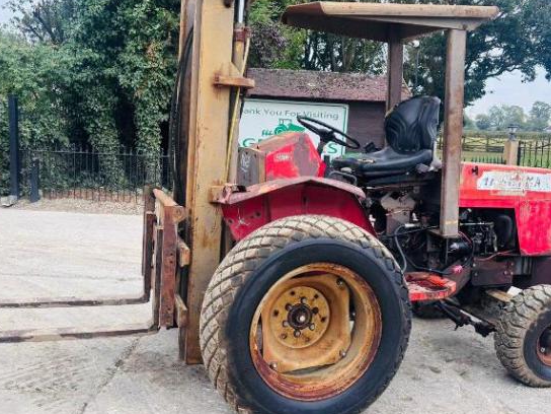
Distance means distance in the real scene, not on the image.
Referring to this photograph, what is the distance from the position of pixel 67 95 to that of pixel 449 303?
10565 mm

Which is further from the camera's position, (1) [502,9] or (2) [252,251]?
(1) [502,9]

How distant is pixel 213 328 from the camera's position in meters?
3.47

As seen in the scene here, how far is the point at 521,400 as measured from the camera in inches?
177

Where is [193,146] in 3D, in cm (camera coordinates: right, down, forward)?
(-50, -37, 396)

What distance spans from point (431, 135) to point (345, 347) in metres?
1.65

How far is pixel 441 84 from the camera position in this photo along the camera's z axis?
2874cm

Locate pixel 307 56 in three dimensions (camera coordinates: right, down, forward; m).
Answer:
(1.28, -6.04, 25.93)

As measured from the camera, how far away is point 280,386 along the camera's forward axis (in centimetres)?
368

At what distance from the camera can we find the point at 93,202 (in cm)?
1253

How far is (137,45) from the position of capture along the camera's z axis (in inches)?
519

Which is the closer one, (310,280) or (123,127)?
(310,280)

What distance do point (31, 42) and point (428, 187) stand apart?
12.9 metres

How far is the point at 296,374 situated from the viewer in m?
3.88

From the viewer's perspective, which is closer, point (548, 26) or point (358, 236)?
point (358, 236)

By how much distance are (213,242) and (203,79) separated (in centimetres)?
101

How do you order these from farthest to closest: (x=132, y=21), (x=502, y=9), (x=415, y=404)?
(x=502, y=9) → (x=132, y=21) → (x=415, y=404)

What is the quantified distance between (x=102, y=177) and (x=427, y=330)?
8956 millimetres

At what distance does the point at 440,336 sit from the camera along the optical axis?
19.1ft

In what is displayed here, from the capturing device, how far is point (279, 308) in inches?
153

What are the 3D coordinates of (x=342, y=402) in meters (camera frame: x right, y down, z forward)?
(0.39, 1.13, 3.77)

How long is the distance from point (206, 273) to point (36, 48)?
34.9ft

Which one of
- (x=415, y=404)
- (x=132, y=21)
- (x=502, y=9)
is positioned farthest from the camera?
(x=502, y=9)
